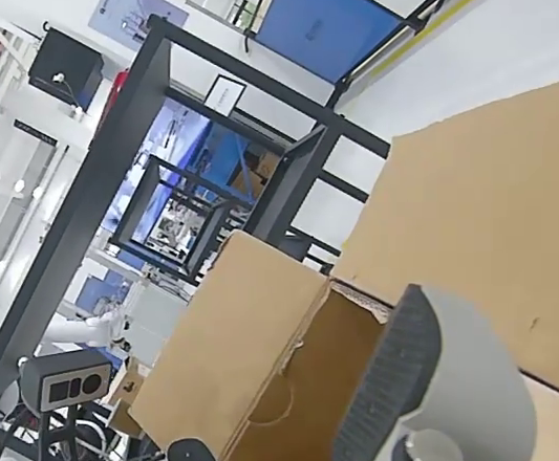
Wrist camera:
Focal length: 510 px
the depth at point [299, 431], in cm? Somewhere near 43.0 centimetres.
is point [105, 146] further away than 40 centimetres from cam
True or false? True.
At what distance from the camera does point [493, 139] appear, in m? Around 0.287 metres.
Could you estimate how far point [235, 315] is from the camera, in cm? Looks like 46.5 centimetres.
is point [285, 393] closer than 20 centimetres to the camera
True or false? False.
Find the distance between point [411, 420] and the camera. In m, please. 0.084 metres, roughly.
